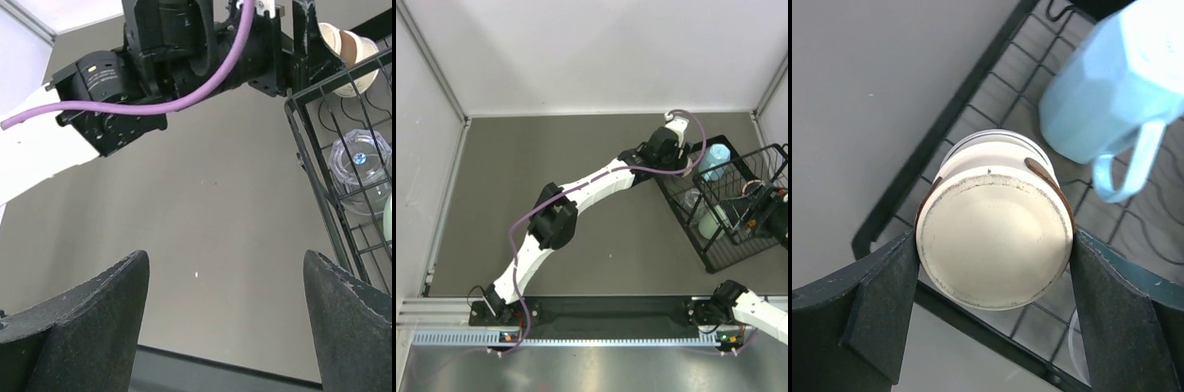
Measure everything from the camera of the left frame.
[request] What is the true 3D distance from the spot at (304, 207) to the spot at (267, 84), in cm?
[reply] ~20.5 centimeters
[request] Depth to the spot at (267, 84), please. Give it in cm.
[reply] ~38.4 centimeters
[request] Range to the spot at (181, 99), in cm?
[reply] ~32.3 centimeters
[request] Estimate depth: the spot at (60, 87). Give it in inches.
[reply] ~13.4 inches
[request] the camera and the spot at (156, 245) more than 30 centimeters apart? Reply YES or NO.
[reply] YES
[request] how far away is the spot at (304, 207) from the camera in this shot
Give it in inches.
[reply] ~20.5 inches
